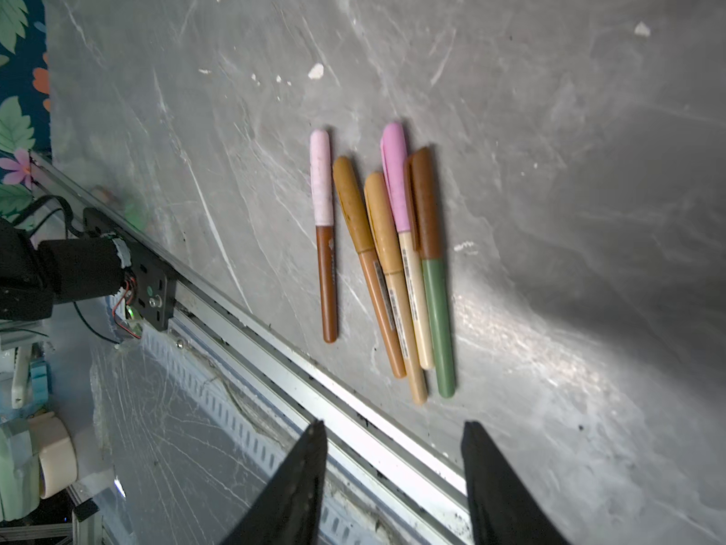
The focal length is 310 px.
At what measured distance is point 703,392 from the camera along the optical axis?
0.120 metres

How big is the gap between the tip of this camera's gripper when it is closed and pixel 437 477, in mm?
27

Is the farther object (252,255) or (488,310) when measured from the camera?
(252,255)

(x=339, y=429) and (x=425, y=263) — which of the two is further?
(x=339, y=429)

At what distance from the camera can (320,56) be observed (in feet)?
0.667

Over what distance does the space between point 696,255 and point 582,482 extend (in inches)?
4.71

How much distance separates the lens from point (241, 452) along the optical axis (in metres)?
0.317

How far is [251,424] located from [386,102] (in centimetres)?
28.1

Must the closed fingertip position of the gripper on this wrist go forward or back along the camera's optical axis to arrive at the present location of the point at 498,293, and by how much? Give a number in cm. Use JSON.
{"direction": "forward", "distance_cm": 6.6}

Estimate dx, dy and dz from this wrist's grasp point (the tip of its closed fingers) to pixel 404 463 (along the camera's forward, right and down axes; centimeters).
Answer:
(11.8, 2.1, 7.6)

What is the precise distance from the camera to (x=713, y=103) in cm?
10.4

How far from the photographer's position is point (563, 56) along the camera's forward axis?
0.424 ft

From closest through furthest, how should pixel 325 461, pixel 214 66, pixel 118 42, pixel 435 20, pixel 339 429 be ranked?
1. pixel 325 461
2. pixel 435 20
3. pixel 339 429
4. pixel 214 66
5. pixel 118 42

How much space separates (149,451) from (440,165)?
500mm

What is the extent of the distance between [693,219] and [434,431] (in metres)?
0.171

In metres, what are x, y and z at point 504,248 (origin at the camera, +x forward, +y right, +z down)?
(0.156, 0.077, -0.012)

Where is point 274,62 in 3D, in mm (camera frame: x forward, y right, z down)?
(226, -63, -144)

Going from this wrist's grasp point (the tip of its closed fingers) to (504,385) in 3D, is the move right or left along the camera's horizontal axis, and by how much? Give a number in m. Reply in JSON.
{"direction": "right", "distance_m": 0.073}

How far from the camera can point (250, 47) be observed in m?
0.237

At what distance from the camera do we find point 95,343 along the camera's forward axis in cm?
48.5

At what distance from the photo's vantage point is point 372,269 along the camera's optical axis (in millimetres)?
194

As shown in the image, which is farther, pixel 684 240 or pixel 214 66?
pixel 214 66

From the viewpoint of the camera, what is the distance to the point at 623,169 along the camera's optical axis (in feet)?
0.405

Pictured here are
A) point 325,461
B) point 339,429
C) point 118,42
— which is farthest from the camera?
point 118,42

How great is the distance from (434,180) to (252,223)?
16.4 centimetres

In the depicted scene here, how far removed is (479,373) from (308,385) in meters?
0.141

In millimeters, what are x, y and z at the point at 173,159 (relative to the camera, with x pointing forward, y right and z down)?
(319, -185, -105)
